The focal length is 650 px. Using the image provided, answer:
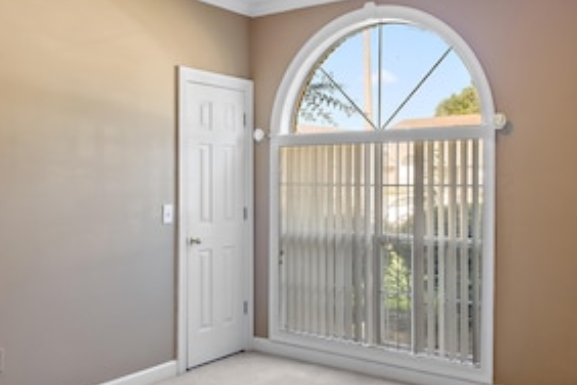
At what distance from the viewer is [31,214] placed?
3.42 meters

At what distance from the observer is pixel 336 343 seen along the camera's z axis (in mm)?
4459

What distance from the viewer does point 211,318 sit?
4.54 metres

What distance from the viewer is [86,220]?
370cm

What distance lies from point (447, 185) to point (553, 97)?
0.81 meters

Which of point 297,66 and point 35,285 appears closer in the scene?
point 35,285

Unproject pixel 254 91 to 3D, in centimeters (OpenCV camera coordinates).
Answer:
(-25, -76, 482)

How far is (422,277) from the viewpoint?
13.3ft

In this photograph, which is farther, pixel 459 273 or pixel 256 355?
pixel 256 355

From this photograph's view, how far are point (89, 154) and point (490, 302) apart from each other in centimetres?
246

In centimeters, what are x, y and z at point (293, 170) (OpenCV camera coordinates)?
(4, -16, 468)

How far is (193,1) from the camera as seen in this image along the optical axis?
4350mm

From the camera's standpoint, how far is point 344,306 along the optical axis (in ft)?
14.6

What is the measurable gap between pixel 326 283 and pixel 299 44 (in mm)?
1703

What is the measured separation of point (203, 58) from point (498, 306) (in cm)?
250

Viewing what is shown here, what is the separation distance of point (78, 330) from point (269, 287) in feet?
4.98

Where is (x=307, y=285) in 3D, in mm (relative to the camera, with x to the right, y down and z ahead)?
(142, 659, 4622)

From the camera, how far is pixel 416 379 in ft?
13.3

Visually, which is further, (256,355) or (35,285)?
(256,355)

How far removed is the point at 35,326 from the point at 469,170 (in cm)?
258

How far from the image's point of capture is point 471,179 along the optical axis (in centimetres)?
385
